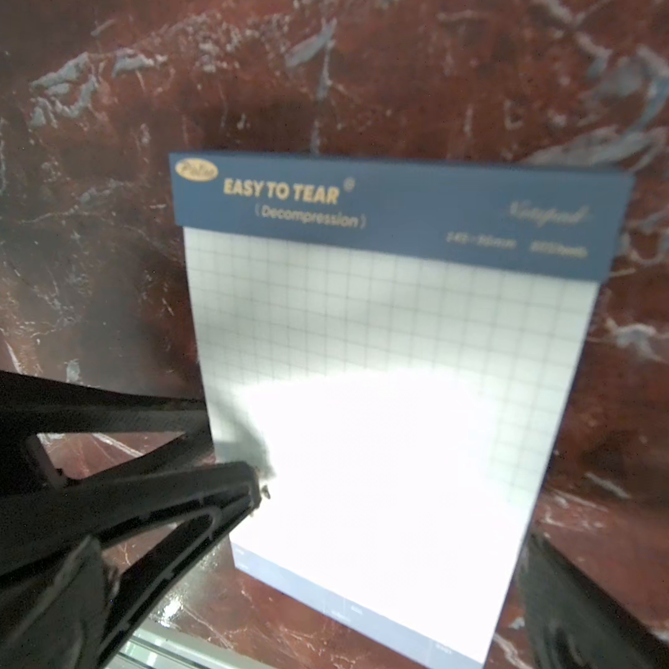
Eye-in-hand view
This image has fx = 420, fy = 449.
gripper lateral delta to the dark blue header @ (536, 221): Right 3.9 cm.
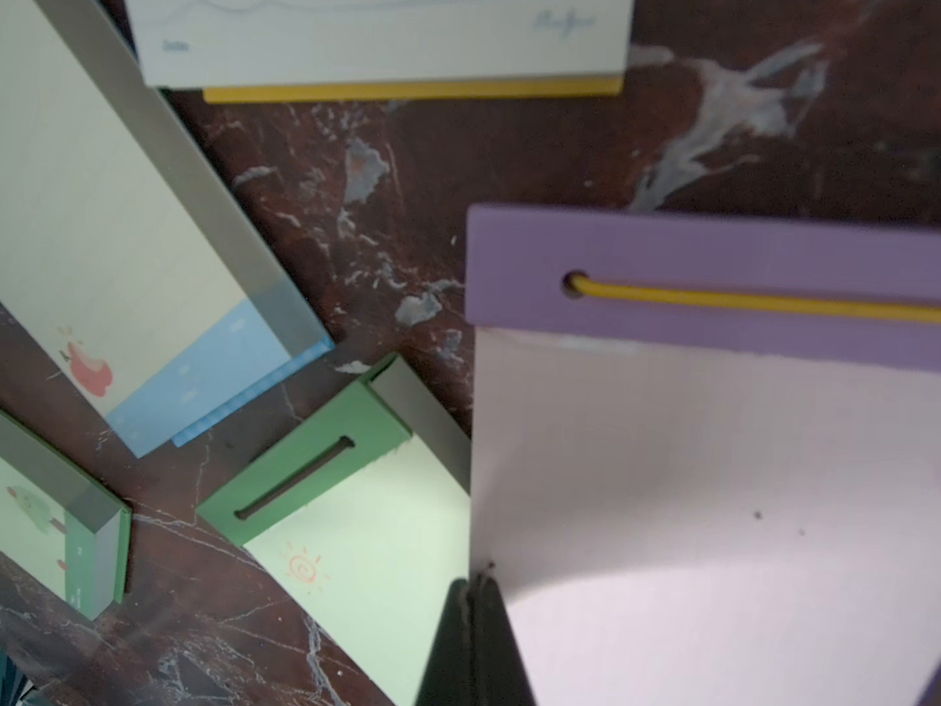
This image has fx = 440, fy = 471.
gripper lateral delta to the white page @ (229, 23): Left 4.4 cm.
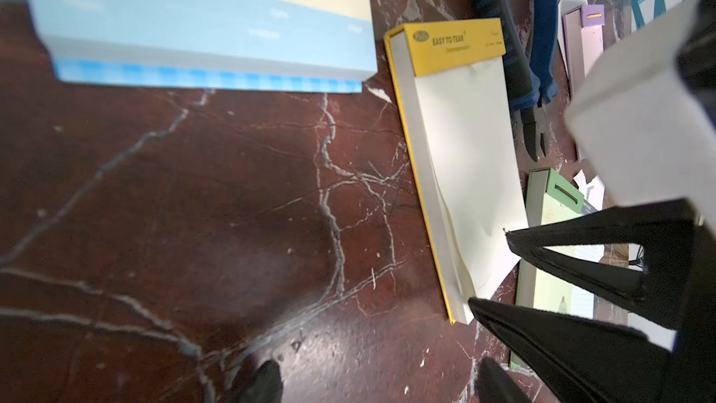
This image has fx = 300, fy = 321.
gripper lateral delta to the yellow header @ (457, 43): Right 4.0 cm.
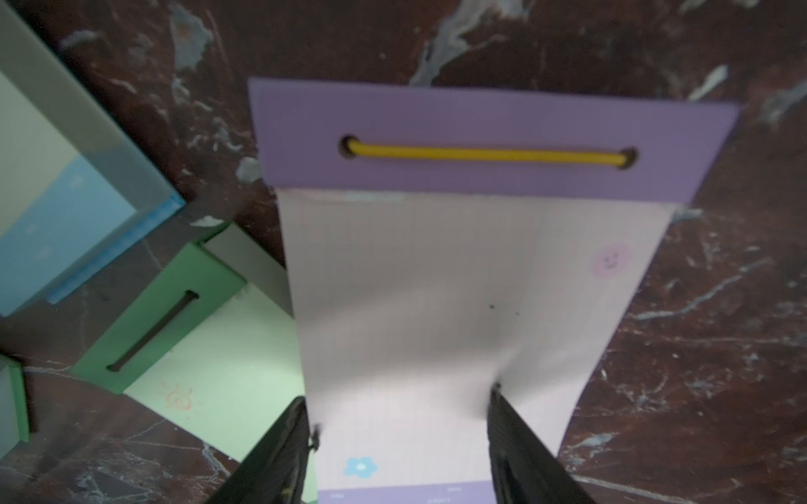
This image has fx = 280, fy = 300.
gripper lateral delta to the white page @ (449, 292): Right 1.4 cm.
